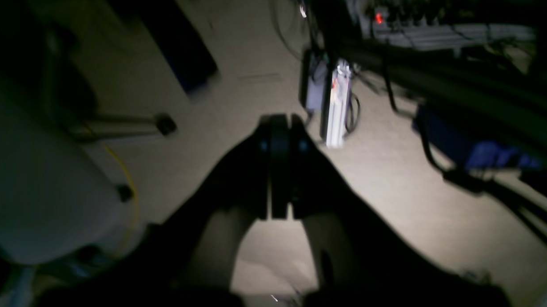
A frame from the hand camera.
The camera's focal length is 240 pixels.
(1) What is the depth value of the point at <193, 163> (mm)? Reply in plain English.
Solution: 988 mm, roughly.
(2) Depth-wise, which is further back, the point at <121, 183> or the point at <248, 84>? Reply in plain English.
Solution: The point at <121, 183> is more distant.
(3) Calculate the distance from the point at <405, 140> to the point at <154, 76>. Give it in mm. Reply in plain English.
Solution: Just about 917 mm.
